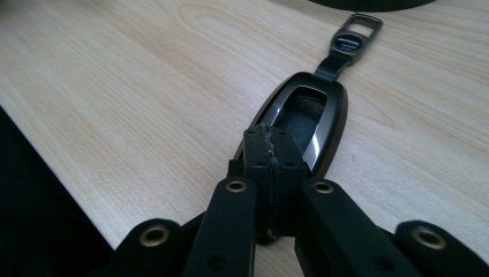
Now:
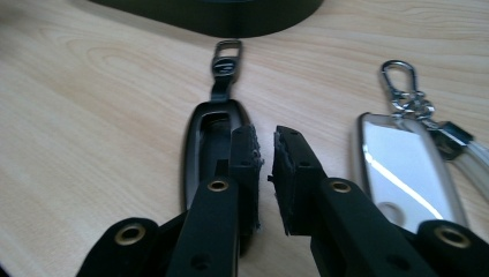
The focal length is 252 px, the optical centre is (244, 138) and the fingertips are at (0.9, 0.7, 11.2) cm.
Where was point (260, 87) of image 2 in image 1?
[389, 73]
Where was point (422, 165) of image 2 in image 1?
out of view
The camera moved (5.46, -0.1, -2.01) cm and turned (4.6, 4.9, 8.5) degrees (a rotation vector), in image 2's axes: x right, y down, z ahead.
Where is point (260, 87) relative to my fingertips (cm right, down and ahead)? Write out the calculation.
In image 1: (389, 73)
Lens distortion: small
With the camera's turn undone = (389, 73) rotated by (-4.6, -4.9, -8.5) degrees = (350, 79)
Disparity in x = 350 - 260 = 90 px
Pixels from centre = 350 - 244 = 106 px
Depth = (focal length · move right - pixels from centre · move ahead) / disparity = (252 · 5.46 - 106 · (-2.01)) / 90 = (1375.92 - (-213.06)) / 90 = 1588.98 / 90 = 17.7 cm
Right of the camera = (x - centre x) · depth / focal length = (260 - 244) · 17.7 / 252 = 1.1 cm
Down from the camera = (y - centre y) · depth / focal length = (87 - 138) · 17.7 / 252 = -3.6 cm
From the fingertips = (right, down, depth) - fingertips = (1.1, -3.6, 17.7) - (0.9, 0.7, 11.2) = (0.2, -4.3, 6.5) cm
If I closed now, would that point be between the fingertips? no
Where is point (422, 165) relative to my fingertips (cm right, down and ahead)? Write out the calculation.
In image 1: out of view, so can't triangulate
Depth by eye ≈ 12.0 cm
Right of the camera = (x - centre x) · depth / focal length = (422 - 244) · 12.0 / 252 = 8.5 cm
Down from the camera = (y - centre y) · depth / focal length = (165 - 138) · 12.0 / 252 = 1.3 cm
From the fingertips = (right, down, depth) - fingertips = (8.5, 1.3, 12.0) - (0.9, 0.7, 11.2) = (7.6, 0.6, 0.8) cm
If I closed now, would that point be between the fingertips? no
